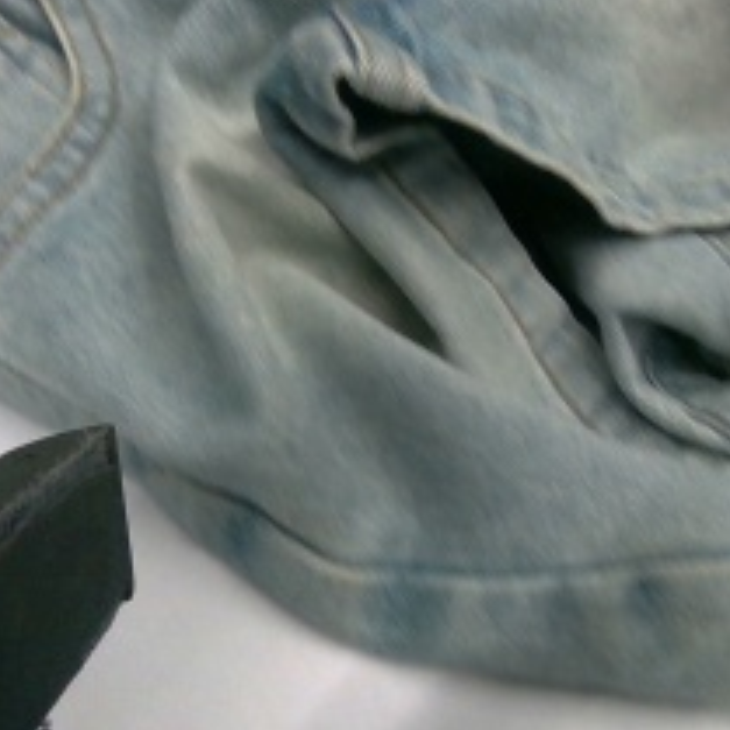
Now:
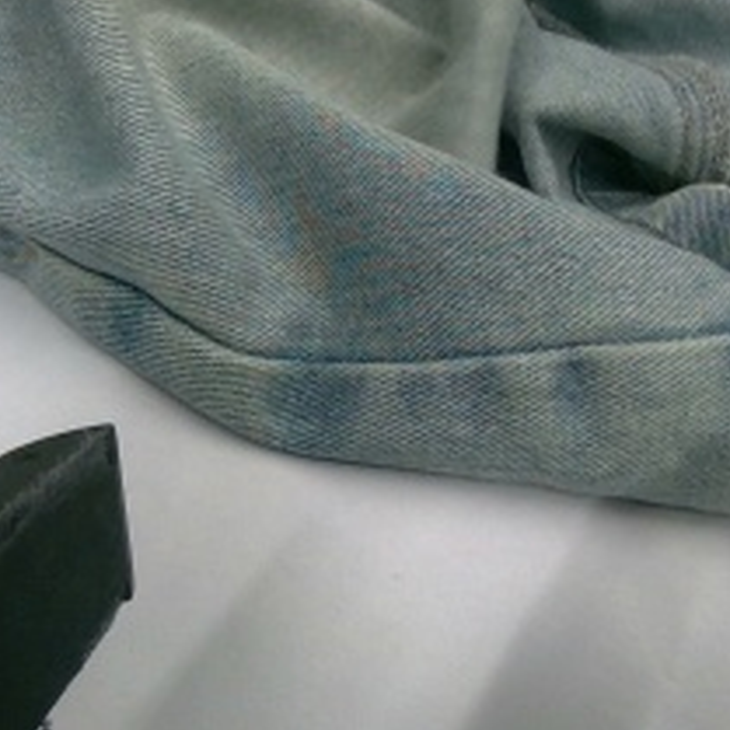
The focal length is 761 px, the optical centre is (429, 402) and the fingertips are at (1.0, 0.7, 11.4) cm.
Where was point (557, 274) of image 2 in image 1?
[623, 500]
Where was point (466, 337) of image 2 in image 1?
[542, 554]
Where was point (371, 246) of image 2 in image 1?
[455, 471]
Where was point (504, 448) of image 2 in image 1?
[580, 658]
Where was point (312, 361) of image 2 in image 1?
[404, 573]
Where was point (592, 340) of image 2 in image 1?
[657, 559]
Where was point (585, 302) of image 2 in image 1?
[649, 524]
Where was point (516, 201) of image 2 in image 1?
[583, 438]
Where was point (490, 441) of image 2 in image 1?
[567, 651]
